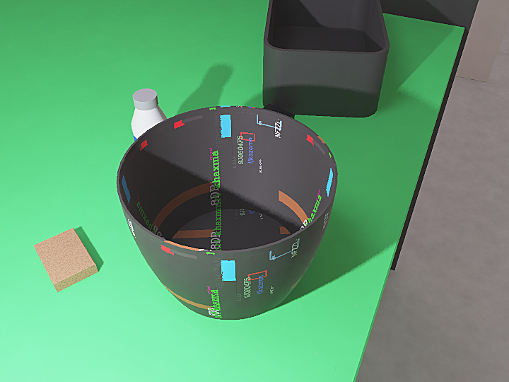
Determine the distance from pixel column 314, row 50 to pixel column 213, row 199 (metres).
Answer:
0.280
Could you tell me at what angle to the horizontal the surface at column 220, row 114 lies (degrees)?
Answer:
89
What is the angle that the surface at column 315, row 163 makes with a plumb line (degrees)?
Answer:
4
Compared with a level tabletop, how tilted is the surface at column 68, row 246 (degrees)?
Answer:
0
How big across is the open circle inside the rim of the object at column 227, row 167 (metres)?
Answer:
0.215
